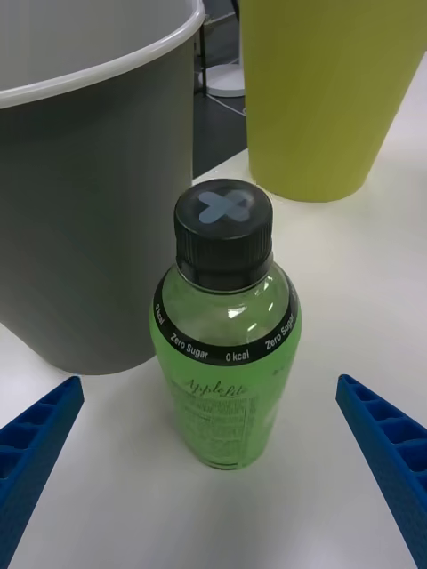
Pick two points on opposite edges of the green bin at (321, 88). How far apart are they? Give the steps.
True size ≈ 16.5 cm
Edge pixels: (245, 101), (401, 101)
Size in the image = 401 - 245 = 156 px
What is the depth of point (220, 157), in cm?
189.7
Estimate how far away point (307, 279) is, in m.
0.353
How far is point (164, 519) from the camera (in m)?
0.228
